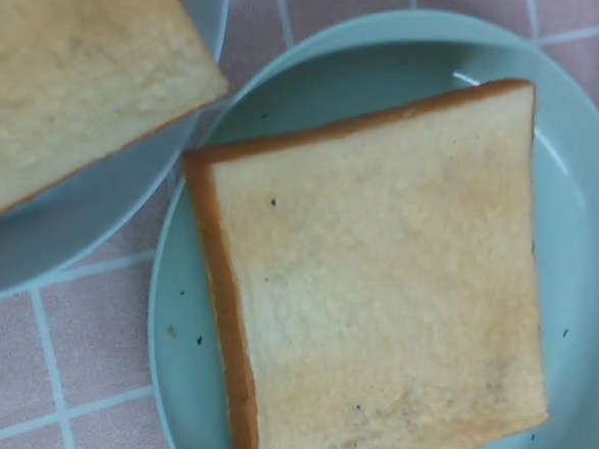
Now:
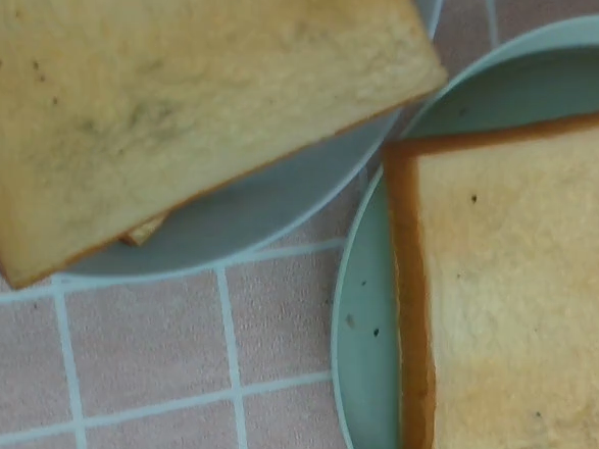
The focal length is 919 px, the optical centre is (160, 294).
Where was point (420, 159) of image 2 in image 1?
[216, 167]
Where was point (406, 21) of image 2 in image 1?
[182, 32]
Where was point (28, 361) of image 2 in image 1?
out of view
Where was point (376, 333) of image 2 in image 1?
[199, 341]
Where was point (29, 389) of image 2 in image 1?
out of view
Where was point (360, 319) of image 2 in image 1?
[183, 329]
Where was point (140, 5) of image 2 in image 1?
out of view
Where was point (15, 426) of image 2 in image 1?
out of view
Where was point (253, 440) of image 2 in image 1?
out of view
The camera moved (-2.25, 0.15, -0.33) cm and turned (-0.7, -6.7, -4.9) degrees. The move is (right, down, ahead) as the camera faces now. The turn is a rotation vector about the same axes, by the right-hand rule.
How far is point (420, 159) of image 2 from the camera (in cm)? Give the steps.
In image 1: (216, 167)
Lens distortion: small
With the camera's turn undone = (216, 167) rotated by (0.7, 6.7, 4.9) degrees = (337, 164)
Parallax in x = 337 - 420 = -83 px
Pixels from centre = 337 - 160 = 177 px
Depth = (focal length * move right - pixels from centre * move ahead) / parallax = (919 * (-2.25) - 177 * (-0.33)) / (-83) = (-2067.75 - (-58.41)) / (-83) = -2009.34 / (-83) = 24.2 cm
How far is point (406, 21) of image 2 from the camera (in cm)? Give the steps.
In image 1: (182, 32)
Lens distortion: small
With the camera's turn undone = (182, 32) rotated by (0.7, 6.7, 4.9) degrees = (314, 24)
Parallax in x = 314 - 406 = -92 px
Pixels from centre = 314 - 160 = 154 px
Depth = (focal length * move right - pixels from centre * move ahead) / parallax = (919 * (-2.25) - 154 * (-0.33)) / (-92) = (-2067.75 - (-50.82)) / (-92) = -2016.93 / (-92) = 21.9 cm
